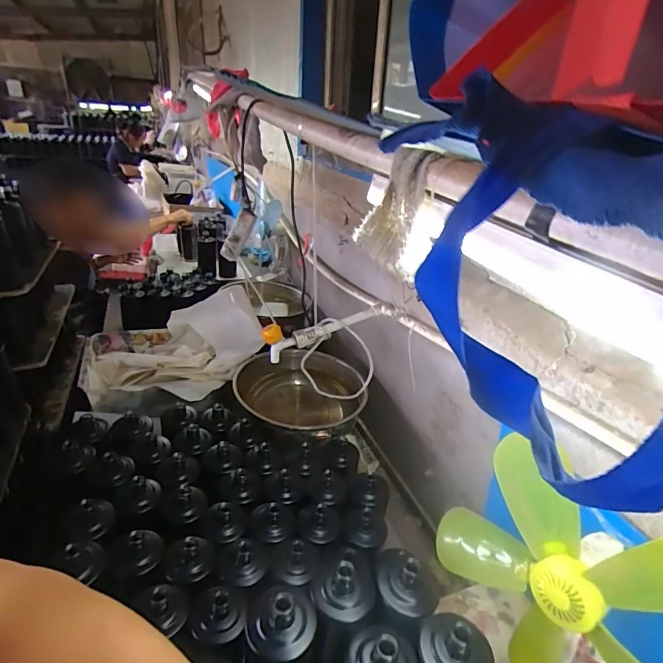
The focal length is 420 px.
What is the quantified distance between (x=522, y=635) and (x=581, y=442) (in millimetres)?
247

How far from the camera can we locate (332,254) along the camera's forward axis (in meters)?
1.33

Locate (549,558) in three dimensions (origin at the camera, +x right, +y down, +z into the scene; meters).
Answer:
(0.231, 0.240, 0.444)

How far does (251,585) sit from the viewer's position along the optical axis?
0.62 metres

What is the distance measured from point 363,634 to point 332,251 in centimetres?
104.3

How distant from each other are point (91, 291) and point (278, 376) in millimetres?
1182

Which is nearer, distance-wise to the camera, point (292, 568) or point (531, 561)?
point (531, 561)

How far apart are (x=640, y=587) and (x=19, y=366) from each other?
130.1 cm

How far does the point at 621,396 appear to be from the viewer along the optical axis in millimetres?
515

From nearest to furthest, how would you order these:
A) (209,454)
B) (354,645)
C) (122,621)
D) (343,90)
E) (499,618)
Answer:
(122,621) → (354,645) → (499,618) → (209,454) → (343,90)

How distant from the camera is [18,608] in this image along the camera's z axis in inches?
9.34

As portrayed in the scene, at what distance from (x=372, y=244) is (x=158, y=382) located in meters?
0.80

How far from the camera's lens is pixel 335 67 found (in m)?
1.53

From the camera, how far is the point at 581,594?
41.4 cm

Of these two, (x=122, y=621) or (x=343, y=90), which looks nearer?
(x=122, y=621)

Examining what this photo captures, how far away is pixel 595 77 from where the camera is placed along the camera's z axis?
0.17 metres

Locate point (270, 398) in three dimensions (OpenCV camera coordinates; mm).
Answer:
(-161, 175, 1103)

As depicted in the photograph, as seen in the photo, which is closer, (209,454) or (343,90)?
(209,454)

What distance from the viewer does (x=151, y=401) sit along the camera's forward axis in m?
1.12

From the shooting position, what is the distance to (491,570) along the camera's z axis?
0.49 meters

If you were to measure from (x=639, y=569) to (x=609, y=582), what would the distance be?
0.114 feet

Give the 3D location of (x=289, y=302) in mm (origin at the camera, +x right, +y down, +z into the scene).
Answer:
(-160, -110, 1599)

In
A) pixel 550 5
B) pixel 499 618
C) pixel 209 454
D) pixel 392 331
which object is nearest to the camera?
pixel 550 5
